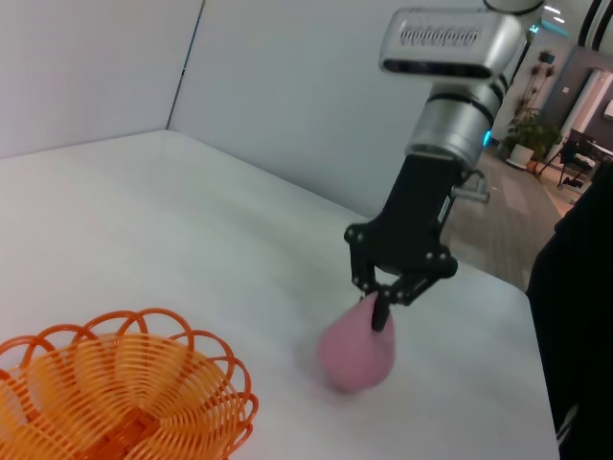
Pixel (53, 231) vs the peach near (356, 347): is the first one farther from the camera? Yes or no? Yes.
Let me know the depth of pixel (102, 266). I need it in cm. 48.1 cm.
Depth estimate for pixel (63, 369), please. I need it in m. 0.306 m.
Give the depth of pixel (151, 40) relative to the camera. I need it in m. 0.753 m.
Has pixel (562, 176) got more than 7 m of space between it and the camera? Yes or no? No.
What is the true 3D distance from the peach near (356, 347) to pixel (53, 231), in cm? 27.9 cm.
